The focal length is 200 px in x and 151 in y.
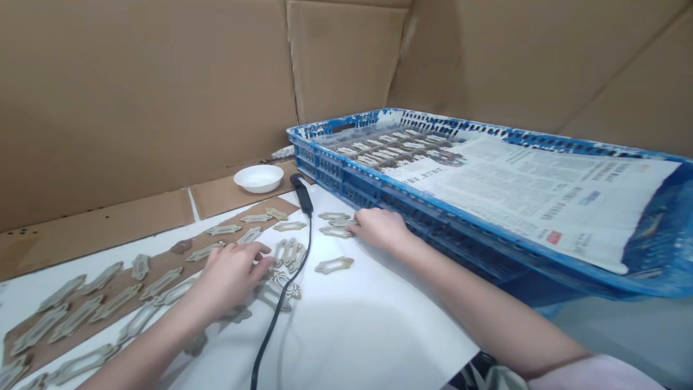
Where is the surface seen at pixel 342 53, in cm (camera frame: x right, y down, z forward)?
(-1.1, -46.5, 47.4)

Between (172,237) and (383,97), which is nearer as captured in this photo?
(172,237)

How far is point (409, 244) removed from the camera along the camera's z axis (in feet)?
0.919

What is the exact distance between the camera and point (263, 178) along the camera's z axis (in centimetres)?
43.6

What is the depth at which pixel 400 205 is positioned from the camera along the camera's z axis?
0.348 m

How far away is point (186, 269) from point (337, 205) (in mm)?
309

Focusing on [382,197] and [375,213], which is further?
[382,197]

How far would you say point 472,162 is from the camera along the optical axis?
45.3 centimetres

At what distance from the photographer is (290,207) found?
42.0 cm

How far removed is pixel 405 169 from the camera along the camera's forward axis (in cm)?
40.1

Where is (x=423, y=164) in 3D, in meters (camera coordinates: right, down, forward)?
(0.150, -0.085, 0.434)

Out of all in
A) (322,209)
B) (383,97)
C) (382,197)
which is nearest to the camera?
(382,197)

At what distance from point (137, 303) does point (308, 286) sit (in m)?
0.234

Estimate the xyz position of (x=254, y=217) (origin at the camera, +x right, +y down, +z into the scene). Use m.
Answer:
(-0.188, 0.061, 0.379)

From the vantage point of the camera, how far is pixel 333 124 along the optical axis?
0.580m

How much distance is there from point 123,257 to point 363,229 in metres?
0.410

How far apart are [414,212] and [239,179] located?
370mm

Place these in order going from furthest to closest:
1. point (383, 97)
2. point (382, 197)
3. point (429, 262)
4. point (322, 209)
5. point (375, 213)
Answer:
1. point (383, 97)
2. point (322, 209)
3. point (382, 197)
4. point (375, 213)
5. point (429, 262)

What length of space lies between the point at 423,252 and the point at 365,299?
11.6 centimetres

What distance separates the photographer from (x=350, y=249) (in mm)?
344

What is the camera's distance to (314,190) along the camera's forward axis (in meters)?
0.489

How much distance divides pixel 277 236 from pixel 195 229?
0.548 ft

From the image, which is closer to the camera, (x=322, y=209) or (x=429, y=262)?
(x=429, y=262)
